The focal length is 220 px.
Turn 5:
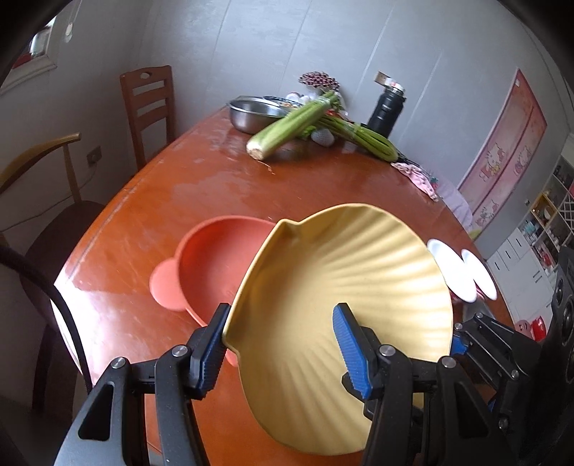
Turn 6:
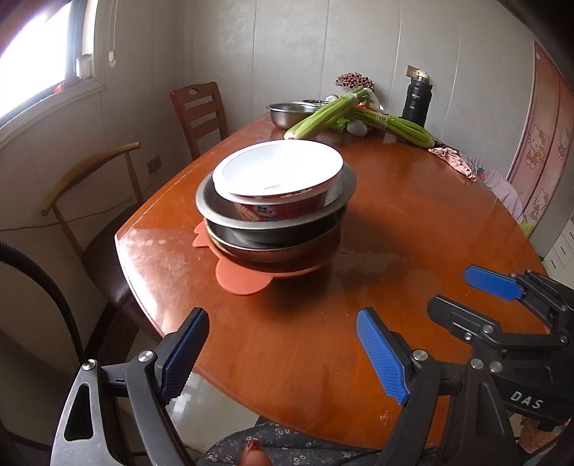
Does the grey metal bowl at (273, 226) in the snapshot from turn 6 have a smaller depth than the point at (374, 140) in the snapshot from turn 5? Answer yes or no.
Yes.

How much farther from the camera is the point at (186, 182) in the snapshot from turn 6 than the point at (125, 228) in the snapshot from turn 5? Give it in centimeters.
12.5 centimeters.

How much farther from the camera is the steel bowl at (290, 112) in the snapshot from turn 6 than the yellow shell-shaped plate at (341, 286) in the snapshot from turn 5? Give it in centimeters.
34.5 centimeters.

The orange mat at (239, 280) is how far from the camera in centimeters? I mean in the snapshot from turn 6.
16.4 centimeters.

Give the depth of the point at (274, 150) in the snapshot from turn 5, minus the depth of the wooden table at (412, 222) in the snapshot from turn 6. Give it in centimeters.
10.5 centimeters.

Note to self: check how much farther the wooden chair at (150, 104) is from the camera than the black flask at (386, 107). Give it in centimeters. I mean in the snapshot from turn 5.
10.7 centimeters.

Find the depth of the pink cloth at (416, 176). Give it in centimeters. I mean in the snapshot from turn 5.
61.9 centimeters.

